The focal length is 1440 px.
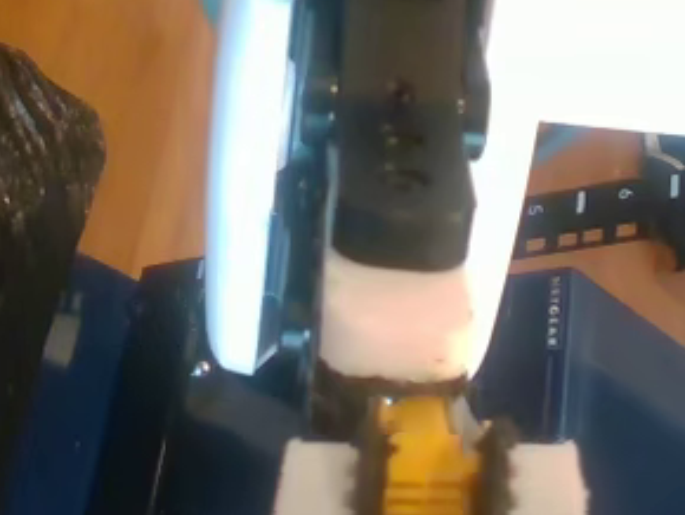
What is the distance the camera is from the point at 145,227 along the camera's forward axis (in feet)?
7.020

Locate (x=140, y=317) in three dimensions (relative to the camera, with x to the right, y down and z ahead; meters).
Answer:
(-0.107, 0.032, 0.780)

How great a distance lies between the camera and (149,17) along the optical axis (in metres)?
2.197

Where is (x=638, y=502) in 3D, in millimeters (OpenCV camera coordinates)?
(128, 105, 622)

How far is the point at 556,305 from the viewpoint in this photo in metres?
0.602

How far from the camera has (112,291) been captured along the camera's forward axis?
768 mm

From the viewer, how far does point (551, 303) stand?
1.979 ft

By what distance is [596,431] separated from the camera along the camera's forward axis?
1.972 ft

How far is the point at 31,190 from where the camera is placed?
0.659 m

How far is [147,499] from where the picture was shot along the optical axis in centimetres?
72.5

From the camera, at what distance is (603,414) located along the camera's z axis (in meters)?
0.607
